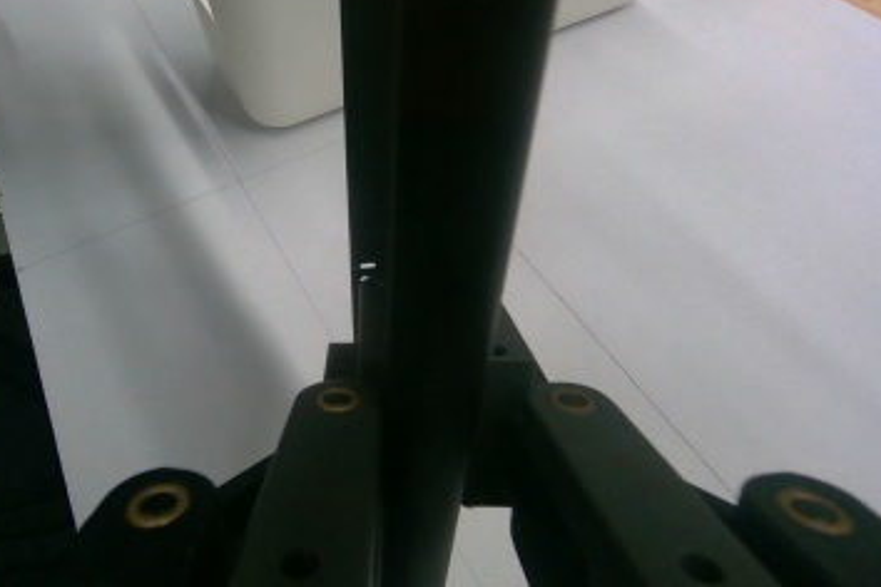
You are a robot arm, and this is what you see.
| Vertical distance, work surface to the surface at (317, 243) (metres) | 0.00 |
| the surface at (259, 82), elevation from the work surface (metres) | 0.03 |
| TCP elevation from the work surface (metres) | 0.10 |
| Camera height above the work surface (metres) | 0.20 |
